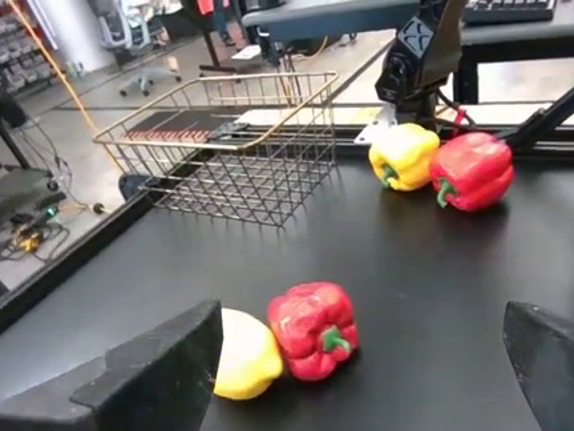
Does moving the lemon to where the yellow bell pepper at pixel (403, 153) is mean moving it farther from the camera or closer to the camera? farther
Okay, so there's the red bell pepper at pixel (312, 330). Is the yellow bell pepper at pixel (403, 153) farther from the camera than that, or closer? farther
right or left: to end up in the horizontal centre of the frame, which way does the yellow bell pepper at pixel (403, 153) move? left
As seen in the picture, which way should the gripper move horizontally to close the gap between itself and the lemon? left
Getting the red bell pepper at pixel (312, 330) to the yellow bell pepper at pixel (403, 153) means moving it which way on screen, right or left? right
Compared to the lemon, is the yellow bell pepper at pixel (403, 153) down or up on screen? up
